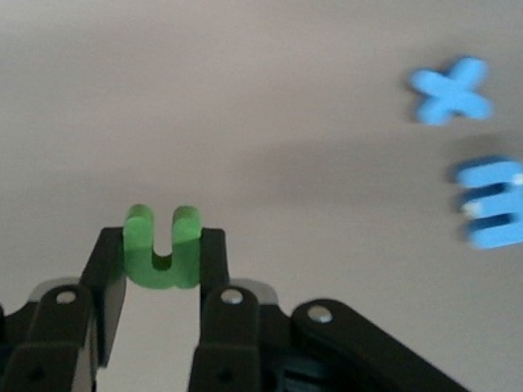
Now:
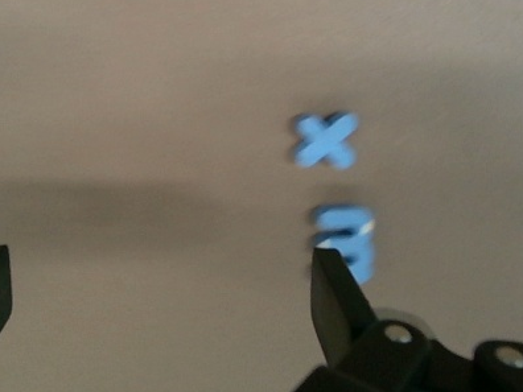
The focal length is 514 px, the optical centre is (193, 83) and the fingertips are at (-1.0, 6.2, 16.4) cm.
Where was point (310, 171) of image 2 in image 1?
[442, 127]
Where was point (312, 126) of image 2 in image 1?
[431, 80]
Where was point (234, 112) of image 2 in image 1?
[339, 83]
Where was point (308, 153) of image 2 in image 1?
[434, 109]
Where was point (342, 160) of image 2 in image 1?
[476, 109]
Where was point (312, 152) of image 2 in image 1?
[438, 107]
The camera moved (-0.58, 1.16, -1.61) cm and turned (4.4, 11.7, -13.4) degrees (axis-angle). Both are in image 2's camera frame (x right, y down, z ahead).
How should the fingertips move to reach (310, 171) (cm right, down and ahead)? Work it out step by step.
Match in image 1: (442, 127)
Lens distortion: small
Corrected for the turn = (442, 127) rotated by (-4.4, -11.7, 13.4) degrees = (306, 204)
Shift in y = 204 - 171 = 33 px
Pixels from centre = 204 - 83 = 121 px
Depth = (focal length * move down - pixels from centre * move ahead) / shift = (514 * 1.16 - 121 * (-1.61)) / 33 = (596.24 - (-194.81)) / 33 = 791.05 / 33 = 24.0 cm
Right of the camera = (x - centre x) * depth / focal length = (310 - 193) * 24.0 / 514 = 5.5 cm
Down from the camera = (y - centre y) * depth / focal length = (171 - 83) * 24.0 / 514 = 4.1 cm
Offset = (right, down, depth) - fingertips = (5.5, 4.1, 24.0) - (-1.0, 6.2, 16.4) = (6.5, -2.1, 7.6) cm
Would the fingertips close on that exact spot? no
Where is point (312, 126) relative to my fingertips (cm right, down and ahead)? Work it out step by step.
Match in image 1: (431, 80)
Lens distortion: small
Corrected for the turn = (431, 80) rotated by (-4.4, -11.7, 13.4) degrees = (305, 158)
Shift in y = 158 - 126 = 32 px
Pixels from centre = 158 - 83 = 75 px
Depth = (focal length * move down - pixels from centre * move ahead) / shift = (514 * 1.16 - 75 * (-1.61)) / 32 = (596.24 - (-120.75)) / 32 = 716.99 / 32 = 22.4 cm
Right of the camera = (x - centre x) * depth / focal length = (312 - 193) * 22.4 / 514 = 5.2 cm
Down from the camera = (y - centre y) * depth / focal length = (126 - 83) * 22.4 / 514 = 1.9 cm
Offset = (right, down, depth) - fingertips = (5.2, 1.9, 22.4) - (-1.0, 6.2, 16.4) = (6.2, -4.3, 6.0) cm
Would the fingertips close on that exact spot? no
